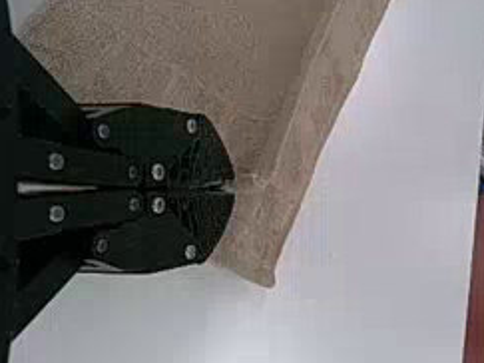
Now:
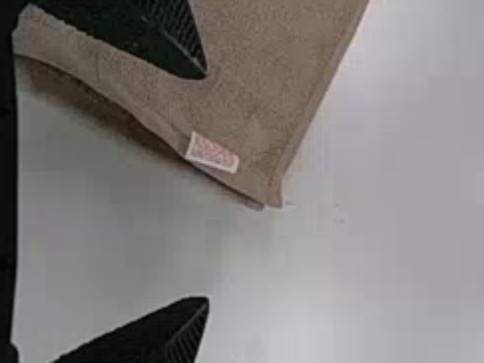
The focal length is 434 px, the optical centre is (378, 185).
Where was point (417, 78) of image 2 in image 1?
[390, 152]
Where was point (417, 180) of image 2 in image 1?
[385, 250]
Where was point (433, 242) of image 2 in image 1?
[397, 310]
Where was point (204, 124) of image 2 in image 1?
moved
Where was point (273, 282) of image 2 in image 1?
[245, 358]
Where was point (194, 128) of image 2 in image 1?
moved
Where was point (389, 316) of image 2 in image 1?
out of view
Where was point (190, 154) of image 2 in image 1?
moved
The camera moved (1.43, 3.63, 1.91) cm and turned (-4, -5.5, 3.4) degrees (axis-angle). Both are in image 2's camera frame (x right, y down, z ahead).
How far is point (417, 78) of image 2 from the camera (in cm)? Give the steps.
Match in image 1: (390, 152)
Lens distortion: small
Corrected for the turn = (390, 152) rotated by (4, 5.5, -3.4) degrees = (429, 119)
Disparity in y = 119 − 78 = 41 px
Pixels from centre = 119 − 185 = -66 px
Depth = (focal length × move down − pixels from centre × move ahead) / disparity = (434 × 3.63 − (-66) × 1.91) / 41 = (1575.42 − (-126.06)) / 41 = 1701.48 / 41 = 41.5 cm
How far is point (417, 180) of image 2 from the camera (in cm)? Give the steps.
Match in image 1: (385, 250)
Lens distortion: small
Corrected for the turn = (385, 250) rotated by (4, 5.5, -3.4) degrees = (430, 218)
Disparity in y = 218 − 180 = 38 px
Pixels from centre = 218 − 185 = 33 px
Depth = (focal length × move down − pixels from centre × move ahead) / disparity = (434 × 3.63 − 33 × 1.91) / 38 = (1575.42 − 63.03) / 38 = 1512.39 / 38 = 39.8 cm
